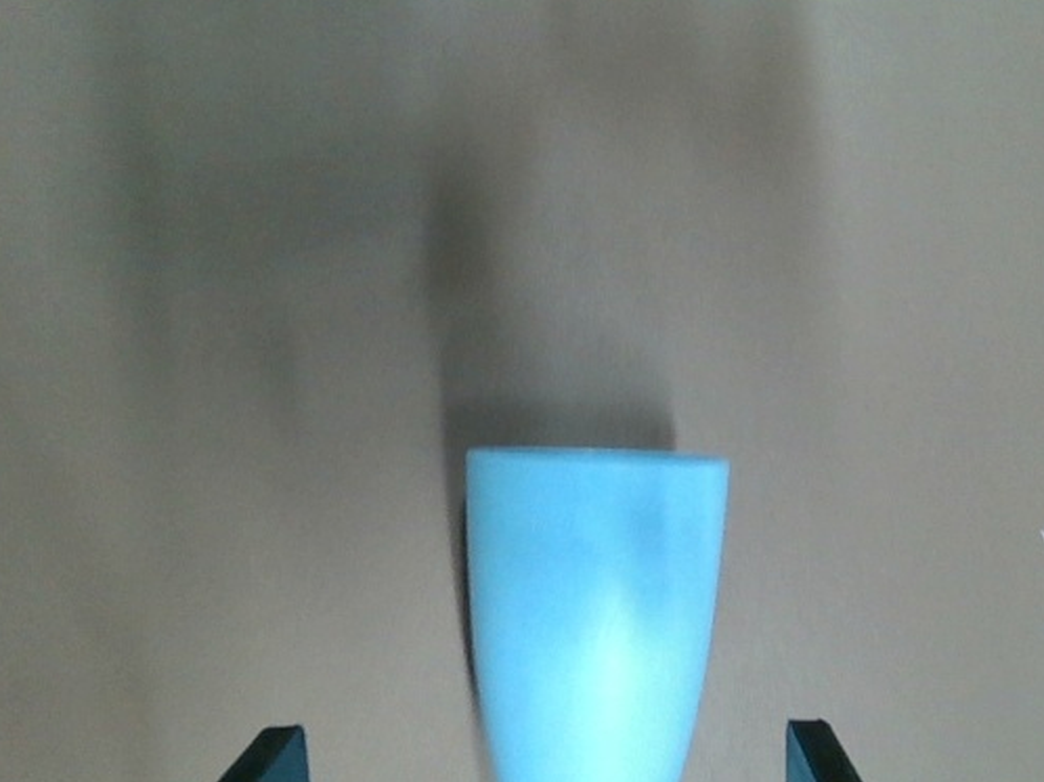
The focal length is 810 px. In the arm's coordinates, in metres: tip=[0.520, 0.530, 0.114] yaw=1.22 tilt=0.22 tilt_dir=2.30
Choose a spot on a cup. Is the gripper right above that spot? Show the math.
Cup: at (600, 630)
Spot straight below the gripper: (538, 679)
Offset right in the picture ≈ 0.016 m
Offset up in the picture ≈ 0.014 m
Picture right, in the arm's axes = (cos(yaw), sin(yaw)) = (cos(1.22), sin(1.22)) = (0.344, 0.939)
Picture up, in the arm's axes = (-sin(yaw), cos(yaw)) = (-0.939, 0.344)
Move = offset right × picture right + offset up × picture up = 0.016 × (0.344, 0.939) + 0.014 × (-0.939, 0.344) = (-0.008, 0.020) m
Target = tip + move = (0.520, 0.530) + (-0.008, 0.020) = (0.512, 0.550) m
Length of the move = √((-0.008)² + 0.020²) = 0.022 m
Lined up (within 0.02 m)? 0.022 ≥ 0.02, so no
